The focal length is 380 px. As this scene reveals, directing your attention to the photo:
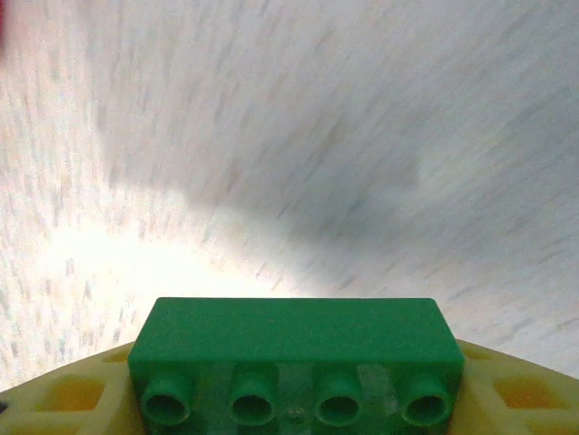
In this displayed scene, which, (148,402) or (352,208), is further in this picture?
(352,208)

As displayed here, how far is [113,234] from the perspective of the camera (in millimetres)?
149

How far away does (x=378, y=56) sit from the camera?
13.0 centimetres

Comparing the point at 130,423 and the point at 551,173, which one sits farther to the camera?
the point at 551,173

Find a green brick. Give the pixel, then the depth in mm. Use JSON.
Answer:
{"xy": [296, 347], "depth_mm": 74}

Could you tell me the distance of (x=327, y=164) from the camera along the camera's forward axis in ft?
0.46

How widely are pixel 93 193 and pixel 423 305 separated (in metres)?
0.12

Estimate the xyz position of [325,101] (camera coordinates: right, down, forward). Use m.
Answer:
(0.013, -0.041, 0.134)

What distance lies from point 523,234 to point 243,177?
0.11 metres

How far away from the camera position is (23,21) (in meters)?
0.13

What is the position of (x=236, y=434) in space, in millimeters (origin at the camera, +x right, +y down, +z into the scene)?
(-11, 45, 77)

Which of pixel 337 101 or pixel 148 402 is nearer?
pixel 148 402

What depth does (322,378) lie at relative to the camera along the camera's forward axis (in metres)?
0.07

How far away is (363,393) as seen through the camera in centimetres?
7.4

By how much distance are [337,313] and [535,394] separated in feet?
0.13

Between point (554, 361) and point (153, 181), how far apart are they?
173 mm

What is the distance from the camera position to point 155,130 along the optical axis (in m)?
0.14

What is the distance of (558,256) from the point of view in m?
0.14
